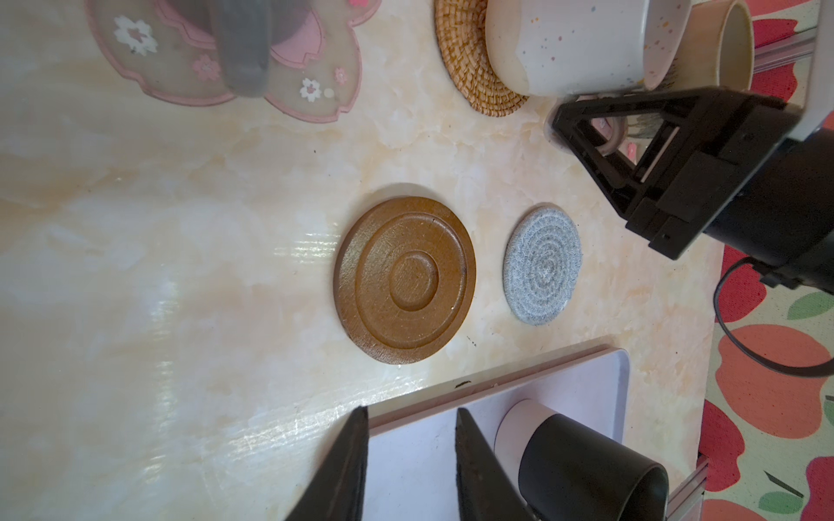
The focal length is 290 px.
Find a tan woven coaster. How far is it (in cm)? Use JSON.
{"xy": [467, 80], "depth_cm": 21.4}
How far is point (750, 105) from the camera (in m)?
0.130
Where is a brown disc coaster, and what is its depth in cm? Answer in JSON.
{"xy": [404, 277], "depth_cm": 20.5}
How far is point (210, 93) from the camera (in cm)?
14.5
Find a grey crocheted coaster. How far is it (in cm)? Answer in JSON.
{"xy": [543, 259], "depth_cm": 27.5}
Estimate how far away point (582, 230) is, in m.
0.311
